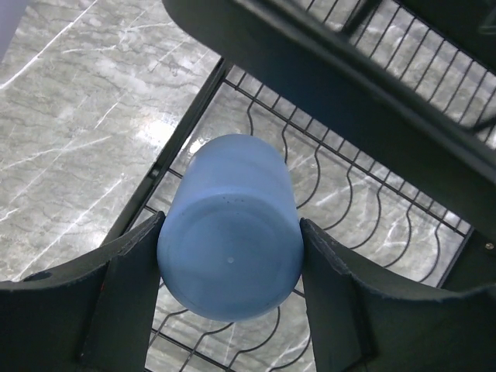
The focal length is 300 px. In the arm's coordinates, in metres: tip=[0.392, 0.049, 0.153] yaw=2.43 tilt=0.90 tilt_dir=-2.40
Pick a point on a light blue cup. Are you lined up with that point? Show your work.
Light blue cup: pixel (229, 252)
Where the gripper would land if lowered straight down: (234, 224)
Gap right in the picture: about -0.005 m
Gap up in the picture: about -0.008 m
Picture right, in the arm's axes = (cos(yaw), sin(yaw)) = (cos(2.43), sin(2.43)) = (-0.757, 0.653)
Picture up, in the arm's axes = (-sin(yaw), cos(yaw)) = (-0.653, -0.757)
Move = gap right * picture right + gap up * picture up = -0.005 * (-0.757, 0.653) + (-0.008) * (-0.653, -0.757) = (0.009, 0.003) m
Goal = tip + move = (0.392, 0.049) + (0.009, 0.003) = (0.401, 0.052) m
Length of the move = sqrt(0.009^2 + 0.003^2) = 0.009 m
Lined up (within 0.02 m)? 0.009 < 0.02, so yes
